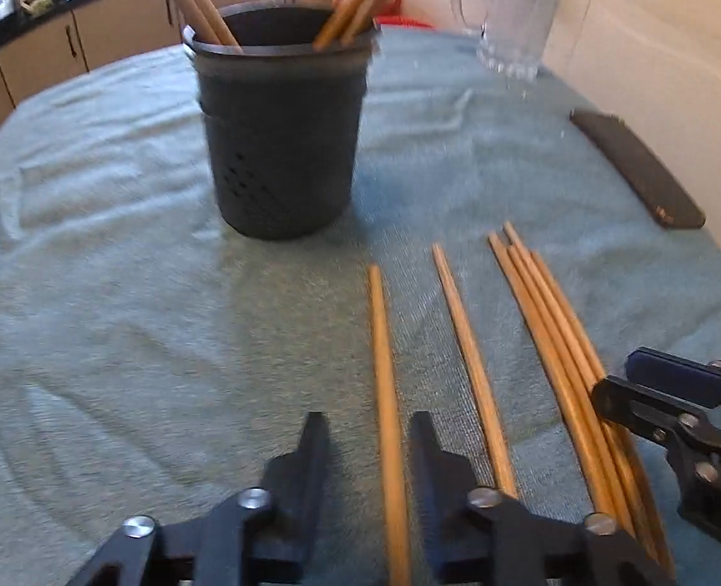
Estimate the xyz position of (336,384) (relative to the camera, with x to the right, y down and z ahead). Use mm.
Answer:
(-9, 35, 148)

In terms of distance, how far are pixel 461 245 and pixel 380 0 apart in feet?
0.423

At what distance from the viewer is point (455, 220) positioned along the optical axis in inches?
8.22

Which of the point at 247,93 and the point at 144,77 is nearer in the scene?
the point at 247,93

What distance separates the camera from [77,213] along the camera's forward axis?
7.67 inches

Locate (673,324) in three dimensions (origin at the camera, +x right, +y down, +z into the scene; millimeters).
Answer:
(192, 15, 181)

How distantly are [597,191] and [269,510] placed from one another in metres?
0.295

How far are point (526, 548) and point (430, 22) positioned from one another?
1121 millimetres

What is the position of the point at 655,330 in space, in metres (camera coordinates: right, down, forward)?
(0.171, 0.018, 0.177)

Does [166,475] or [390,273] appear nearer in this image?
[166,475]

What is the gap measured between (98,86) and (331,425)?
1.419 ft

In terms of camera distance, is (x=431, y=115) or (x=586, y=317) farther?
(x=431, y=115)

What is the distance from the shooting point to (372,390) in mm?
148

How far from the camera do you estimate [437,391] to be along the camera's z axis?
0.491ft

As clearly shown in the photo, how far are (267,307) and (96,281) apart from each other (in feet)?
0.317

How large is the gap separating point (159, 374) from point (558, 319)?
0.594ft

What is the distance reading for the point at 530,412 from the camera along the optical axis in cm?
14.6

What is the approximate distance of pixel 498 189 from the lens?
0.758ft

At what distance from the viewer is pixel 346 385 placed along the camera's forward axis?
0.149 metres

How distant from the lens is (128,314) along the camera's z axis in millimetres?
158

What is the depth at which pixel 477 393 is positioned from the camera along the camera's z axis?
14.5 centimetres

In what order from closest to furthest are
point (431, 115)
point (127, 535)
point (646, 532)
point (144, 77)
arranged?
point (127, 535) → point (646, 532) → point (431, 115) → point (144, 77)

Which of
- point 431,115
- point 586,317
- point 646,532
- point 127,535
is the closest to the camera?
point 127,535
